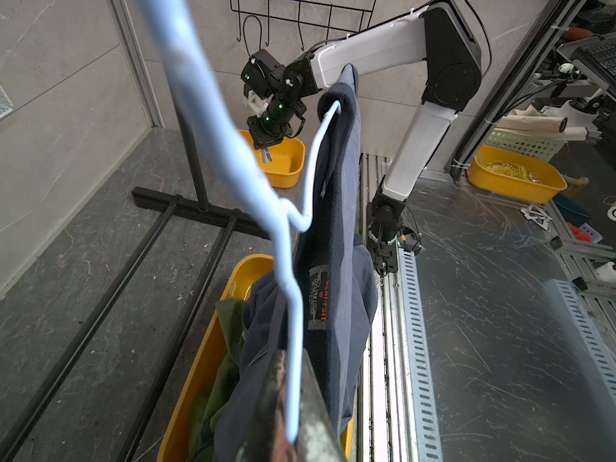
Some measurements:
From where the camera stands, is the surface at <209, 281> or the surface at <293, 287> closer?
surface at <293, 287>

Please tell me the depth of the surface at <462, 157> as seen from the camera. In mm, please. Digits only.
823

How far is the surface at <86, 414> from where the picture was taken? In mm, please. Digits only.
396

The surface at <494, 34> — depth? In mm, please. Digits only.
620

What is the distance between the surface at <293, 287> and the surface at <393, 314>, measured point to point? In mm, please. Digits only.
549

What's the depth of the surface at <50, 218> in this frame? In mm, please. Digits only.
561

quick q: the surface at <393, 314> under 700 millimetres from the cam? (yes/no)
Yes

